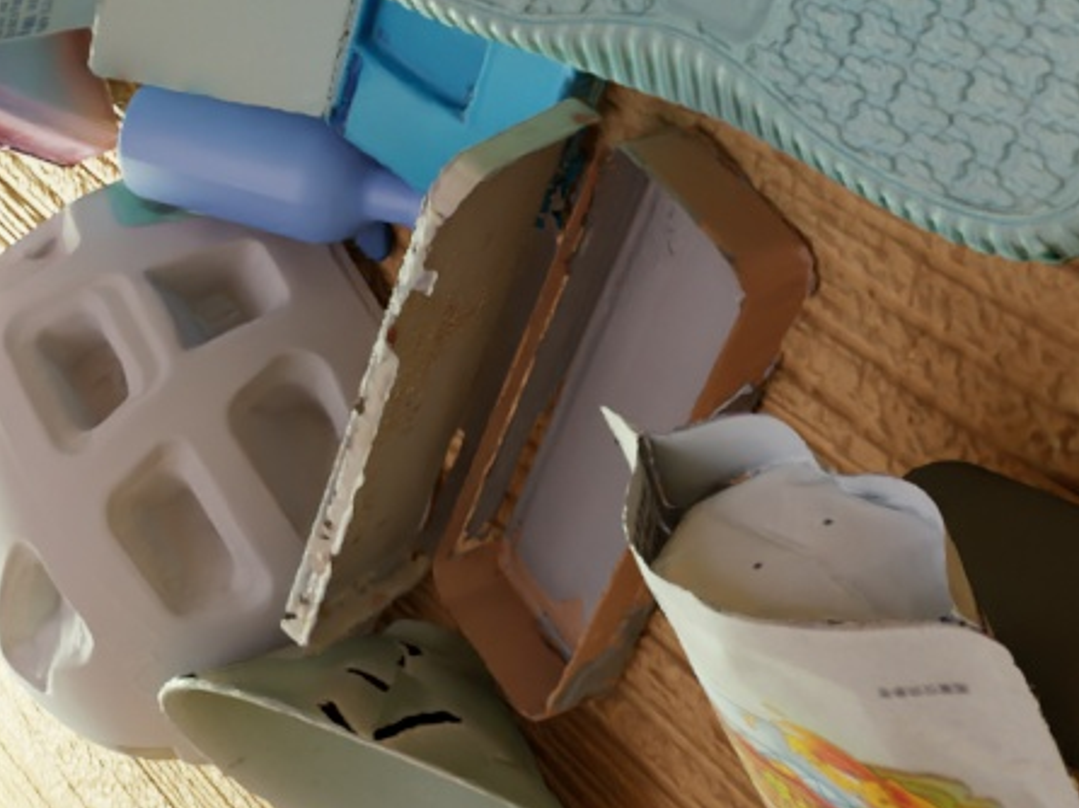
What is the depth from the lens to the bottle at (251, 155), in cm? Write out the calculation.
Edge pixels: (119, 132), (419, 207)
Physical size across the line of sight ≈ 11.1 cm
Size in the image = √((419 - 119)² + (207 - 132)²) = 309 px
Focal length ≈ 2220 px
Depth = focal length · physical size / size in the image = 2220 · 11.1 / 309 = 79.7 cm
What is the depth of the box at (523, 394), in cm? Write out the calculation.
Edge pixels: (583, 104), (335, 642)
Physical size across the line of sight ≈ 18.7 cm
Size in the image = √((583 - 335)² + (642 - 104)²) = 592 px
Depth = focal length · physical size / size in the image = 2220 · 18.7 / 592 = 70.1 cm
